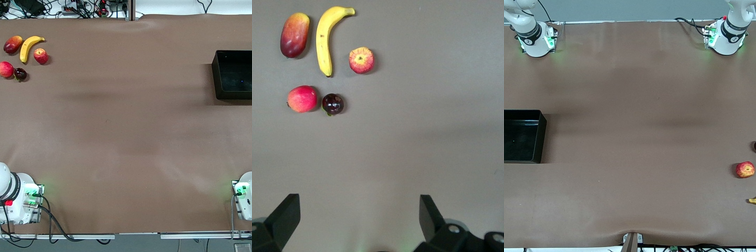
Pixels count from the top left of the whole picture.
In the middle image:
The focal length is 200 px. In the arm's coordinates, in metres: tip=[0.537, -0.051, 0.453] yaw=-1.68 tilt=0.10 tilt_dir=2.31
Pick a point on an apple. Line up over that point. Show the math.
Apple: pixel (361, 60)
Spot straight below the gripper: (379, 123)
Gap right in the image ≈ -0.042 m
Gap up in the image ≈ 0.176 m
Image right, in the arm's axes = (cos(yaw), sin(yaw)) = (cos(-1.68), sin(-1.68)) = (-0.109, -0.994)
Image up, in the arm's axes = (-sin(yaw), cos(yaw)) = (0.994, -0.109)
Move = gap right · image right + gap up · image up = -0.042 · (-0.109, -0.994) + 0.176 · (0.994, -0.109) = (0.180, 0.023) m
Goal = tip + move = (0.537, -0.051) + (0.180, 0.023) = (0.717, -0.028) m
Length of the move = √(0.180² + 0.023²) = 0.181 m
Lined up before the move (within 0.02 m)? 0.181 ≥ 0.02, so no
